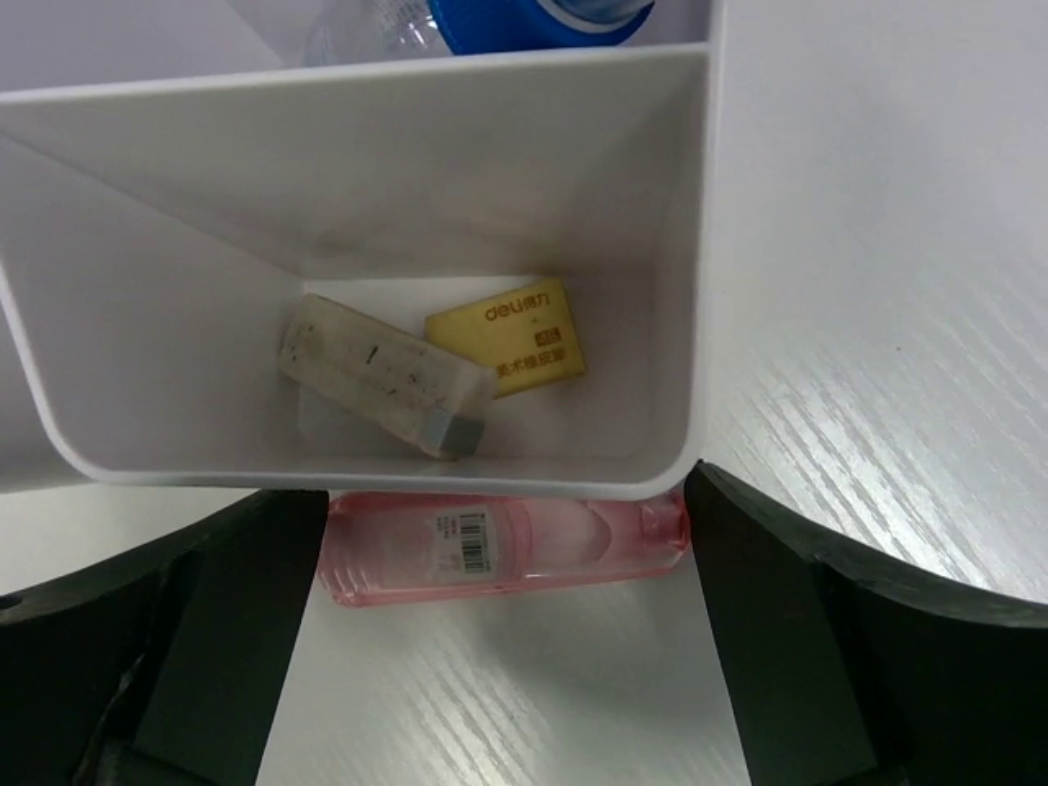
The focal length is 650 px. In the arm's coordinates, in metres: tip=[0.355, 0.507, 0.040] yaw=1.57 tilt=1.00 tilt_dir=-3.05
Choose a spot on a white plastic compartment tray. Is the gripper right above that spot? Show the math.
White plastic compartment tray: pixel (690, 248)
Where the gripper would land: (504, 481)
Error right in the picture ≈ 0.036 m
Error up in the picture ≈ 0.029 m
Picture right, in the arm's axes = (cos(yaw), sin(yaw)) = (cos(1.57), sin(1.57)) = (0.001, 1.000)
Picture up, in the arm's axes = (-sin(yaw), cos(yaw)) = (-1.000, 0.001)
Move = error right × picture right + error up × picture up = 0.036 × (0.001, 1.000) + 0.029 × (-1.000, 0.001) = (-0.029, 0.036) m
Goal = tip + move = (0.355, 0.507) + (-0.029, 0.036) = (0.326, 0.543) m
Length of the move = √((-0.029)² + 0.036²) = 0.046 m
Lined up (within 0.02 m)? 0.046 ≥ 0.02, so no
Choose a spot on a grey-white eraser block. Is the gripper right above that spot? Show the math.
Grey-white eraser block: pixel (385, 377)
Where the gripper would land: (504, 481)
Error right in the picture ≈ -0.021 m
Error up in the picture ≈ 0.021 m
Picture right, in the arm's axes = (cos(yaw), sin(yaw)) = (cos(1.57), sin(1.57)) = (0.001, 1.000)
Picture up, in the arm's axes = (-sin(yaw), cos(yaw)) = (-1.000, 0.001)
Move = error right × picture right + error up × picture up = -0.021 × (0.001, 1.000) + 0.021 × (-1.000, 0.001) = (-0.021, -0.021) m
Goal = tip + move = (0.355, 0.507) + (-0.021, -0.021) = (0.334, 0.486) m
Length of the move = √((-0.021)² + (-0.021)²) = 0.030 m
Lined up (within 0.02 m)? 0.030 ≥ 0.02, so no
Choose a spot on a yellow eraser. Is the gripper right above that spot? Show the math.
Yellow eraser: pixel (511, 339)
Where the gripper would land: (504, 481)
Error right in the picture ≈ 0.004 m
Error up in the picture ≈ 0.030 m
Picture right, in the arm's axes = (cos(yaw), sin(yaw)) = (cos(1.57), sin(1.57)) = (0.001, 1.000)
Picture up, in the arm's axes = (-sin(yaw), cos(yaw)) = (-1.000, 0.001)
Move = error right × picture right + error up × picture up = 0.004 × (0.001, 1.000) + 0.030 × (-1.000, 0.001) = (-0.030, 0.004) m
Goal = tip + move = (0.355, 0.507) + (-0.030, 0.004) = (0.325, 0.511) m
Length of the move = √((-0.030)² + 0.004²) = 0.030 m
Lined up (within 0.02 m)? 0.030 ≥ 0.02, so no
